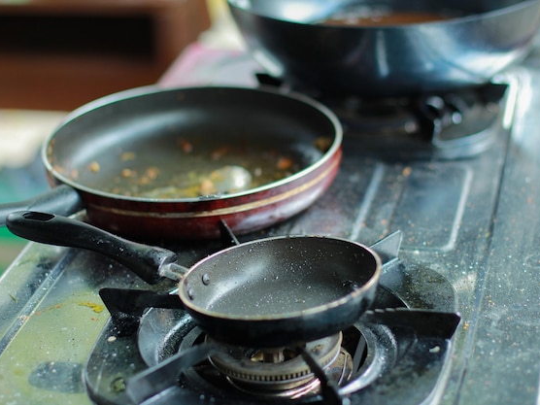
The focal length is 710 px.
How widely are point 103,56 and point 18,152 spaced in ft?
1.72

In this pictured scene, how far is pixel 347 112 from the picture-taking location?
3.83 feet

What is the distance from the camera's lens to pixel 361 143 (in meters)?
1.10

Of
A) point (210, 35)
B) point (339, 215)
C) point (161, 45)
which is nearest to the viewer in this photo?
point (339, 215)

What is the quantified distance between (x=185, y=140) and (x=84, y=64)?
6.05 ft

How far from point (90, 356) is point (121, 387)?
58 millimetres

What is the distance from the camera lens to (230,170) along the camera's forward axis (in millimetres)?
1003

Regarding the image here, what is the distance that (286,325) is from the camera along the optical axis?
1.85 ft

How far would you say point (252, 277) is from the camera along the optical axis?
69 centimetres

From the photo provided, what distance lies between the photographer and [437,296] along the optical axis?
71 centimetres

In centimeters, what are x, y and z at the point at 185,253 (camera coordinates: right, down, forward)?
(-10, 6, 83)

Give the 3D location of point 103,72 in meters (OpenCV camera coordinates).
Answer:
(-0.65, -0.50, 2.76)

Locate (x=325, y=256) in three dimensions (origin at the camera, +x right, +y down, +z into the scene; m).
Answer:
(0.05, 0.05, 0.70)

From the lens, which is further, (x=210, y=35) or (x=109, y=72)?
(x=109, y=72)

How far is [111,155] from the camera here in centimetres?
105

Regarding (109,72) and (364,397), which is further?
(109,72)

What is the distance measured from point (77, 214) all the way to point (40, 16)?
7.52ft

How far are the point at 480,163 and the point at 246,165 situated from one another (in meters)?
0.34

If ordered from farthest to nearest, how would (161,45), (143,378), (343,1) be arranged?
(161,45), (343,1), (143,378)

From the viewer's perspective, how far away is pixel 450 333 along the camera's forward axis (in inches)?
24.8

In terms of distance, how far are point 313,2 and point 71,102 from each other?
1.81 meters

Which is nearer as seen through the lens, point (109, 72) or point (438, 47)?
point (438, 47)

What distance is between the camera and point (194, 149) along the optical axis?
1.07 meters
